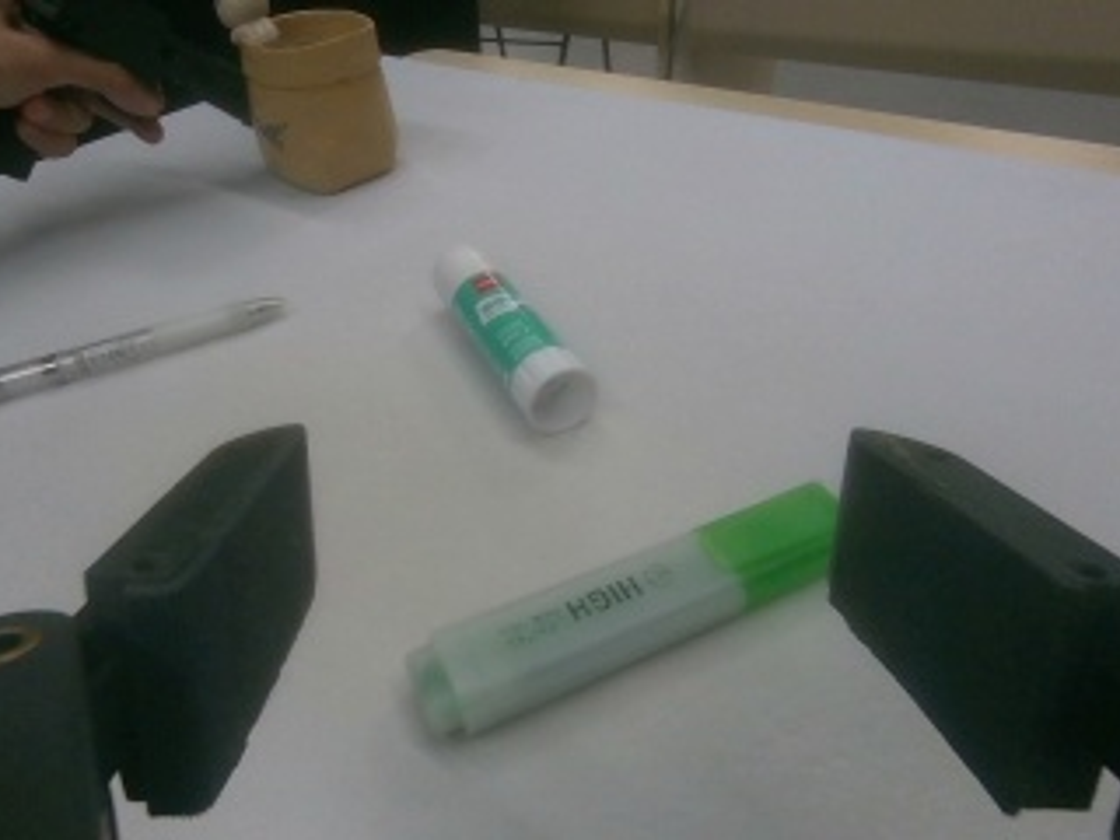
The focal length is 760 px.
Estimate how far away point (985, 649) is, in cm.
7.5
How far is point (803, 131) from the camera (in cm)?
43.6
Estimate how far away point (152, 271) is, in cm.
36.9
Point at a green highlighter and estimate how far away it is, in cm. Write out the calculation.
Pixel: (621, 603)
Opposite edges: (606, 565), (648, 657)
Size in pixels = √((648 - 606)² + (657 - 565)²) = 101 px
Real size ≈ 2.4 cm
Distance from the camera = focal length · real size / size in pixels = 760 · 2.4 / 101 = 18.1 cm
